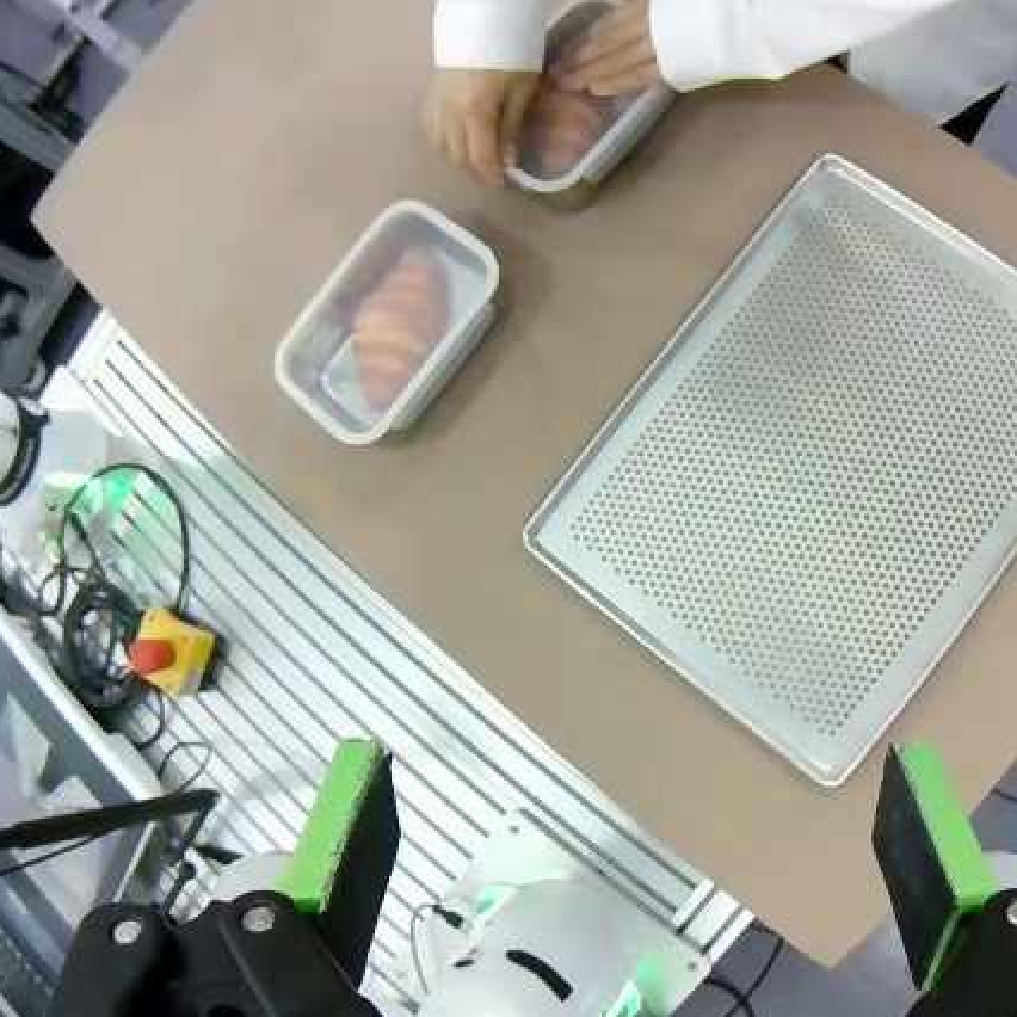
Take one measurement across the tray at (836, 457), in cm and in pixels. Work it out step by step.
Real size ≈ 30.9 cm
Edge pixels: (676, 336), (992, 584)
Size in pixels = √((992 − 676)² + (584 − 336)²) = 402 px
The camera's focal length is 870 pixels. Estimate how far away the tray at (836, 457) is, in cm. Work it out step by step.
Depth = focal length × real size ÷ size in pixels = 870 × 30.9 ÷ 402 = 66.9 cm
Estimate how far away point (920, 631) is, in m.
0.61
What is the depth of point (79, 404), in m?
0.95
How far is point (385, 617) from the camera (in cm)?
84.3
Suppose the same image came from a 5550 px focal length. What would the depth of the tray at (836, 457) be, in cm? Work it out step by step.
Depth = focal length × real size ÷ size in pixels = 5550 × 30.9 ÷ 402 = 426.6 cm
